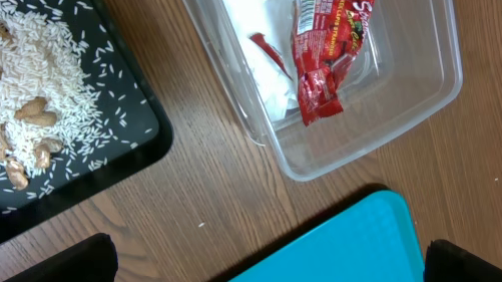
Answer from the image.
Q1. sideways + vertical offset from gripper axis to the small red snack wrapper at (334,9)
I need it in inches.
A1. 2.0 in to the right / 1.9 in up

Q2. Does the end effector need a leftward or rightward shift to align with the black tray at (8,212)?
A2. left

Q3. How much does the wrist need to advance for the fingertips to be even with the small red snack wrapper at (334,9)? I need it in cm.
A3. 21.6 cm

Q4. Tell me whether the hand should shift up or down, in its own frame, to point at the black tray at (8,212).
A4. down

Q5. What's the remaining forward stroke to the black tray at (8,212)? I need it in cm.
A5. 14.6 cm

